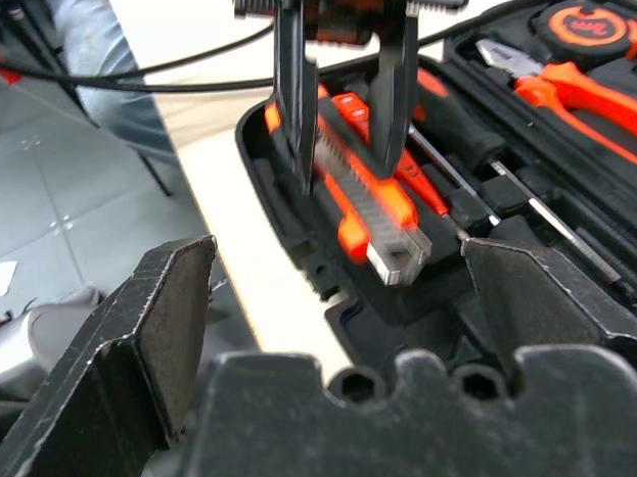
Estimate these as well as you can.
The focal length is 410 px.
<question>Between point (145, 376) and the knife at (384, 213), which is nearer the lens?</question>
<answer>Point (145, 376).</answer>
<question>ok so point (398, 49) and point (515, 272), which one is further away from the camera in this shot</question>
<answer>Point (398, 49).</answer>
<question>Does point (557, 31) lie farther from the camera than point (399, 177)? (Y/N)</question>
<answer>Y.</answer>
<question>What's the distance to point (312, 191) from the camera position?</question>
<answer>18.5 cm.</answer>
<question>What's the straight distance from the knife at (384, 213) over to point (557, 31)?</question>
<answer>20.5 cm.</answer>
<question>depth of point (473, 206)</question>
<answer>19.8 cm.</answer>
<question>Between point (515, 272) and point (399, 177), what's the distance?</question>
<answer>13.8 cm.</answer>
